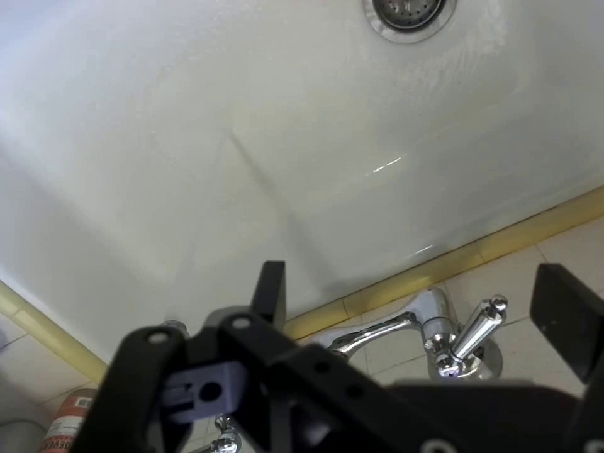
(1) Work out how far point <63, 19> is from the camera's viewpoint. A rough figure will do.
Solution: 545 millimeters
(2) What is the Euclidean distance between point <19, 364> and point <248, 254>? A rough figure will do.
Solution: 337 millimeters
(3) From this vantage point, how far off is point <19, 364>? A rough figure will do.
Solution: 634 millimeters
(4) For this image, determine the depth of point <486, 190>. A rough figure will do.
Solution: 538 millimeters
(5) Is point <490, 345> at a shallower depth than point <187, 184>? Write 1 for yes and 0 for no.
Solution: 1
